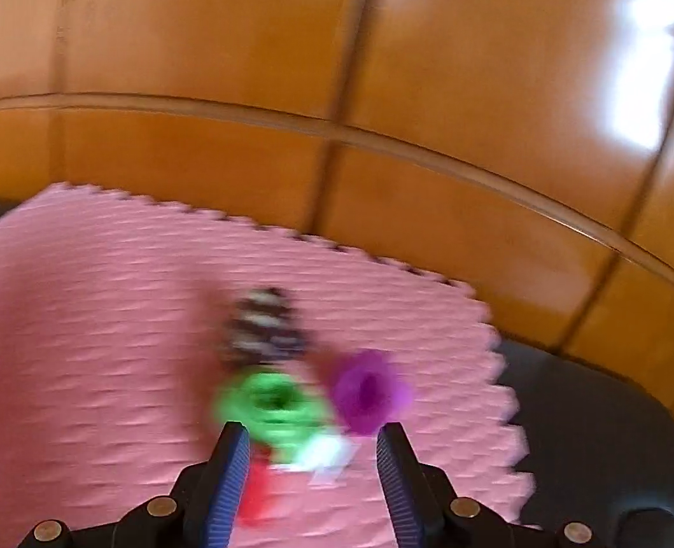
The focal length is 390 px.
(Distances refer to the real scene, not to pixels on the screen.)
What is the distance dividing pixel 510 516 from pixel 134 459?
24.6 cm

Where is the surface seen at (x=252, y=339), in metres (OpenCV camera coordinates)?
(-0.053, 0.041, 0.240)

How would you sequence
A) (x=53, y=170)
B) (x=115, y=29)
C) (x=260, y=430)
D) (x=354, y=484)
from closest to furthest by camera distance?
1. (x=260, y=430)
2. (x=354, y=484)
3. (x=115, y=29)
4. (x=53, y=170)

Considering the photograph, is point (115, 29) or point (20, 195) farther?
point (20, 195)

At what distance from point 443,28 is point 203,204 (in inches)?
13.59

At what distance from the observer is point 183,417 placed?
0.716 feet

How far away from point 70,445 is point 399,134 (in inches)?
15.92

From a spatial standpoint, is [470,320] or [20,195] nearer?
[470,320]

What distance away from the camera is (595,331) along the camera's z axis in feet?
1.57

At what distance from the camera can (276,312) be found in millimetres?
246

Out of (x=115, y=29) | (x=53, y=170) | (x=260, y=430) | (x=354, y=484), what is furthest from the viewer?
(x=53, y=170)

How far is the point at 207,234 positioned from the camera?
412 millimetres

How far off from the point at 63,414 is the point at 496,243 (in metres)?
0.46

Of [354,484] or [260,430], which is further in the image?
[354,484]

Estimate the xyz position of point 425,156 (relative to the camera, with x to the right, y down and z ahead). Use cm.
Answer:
(9.8, -13.1, 41.3)

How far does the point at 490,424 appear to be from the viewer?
0.28m

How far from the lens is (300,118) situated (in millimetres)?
405

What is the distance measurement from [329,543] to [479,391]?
0.636 ft

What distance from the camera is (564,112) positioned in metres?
0.36

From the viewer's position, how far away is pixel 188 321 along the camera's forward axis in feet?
0.96

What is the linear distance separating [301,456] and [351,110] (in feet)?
1.12

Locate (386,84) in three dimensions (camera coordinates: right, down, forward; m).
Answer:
(0.053, -0.201, 0.377)

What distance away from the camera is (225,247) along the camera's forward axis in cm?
39.8
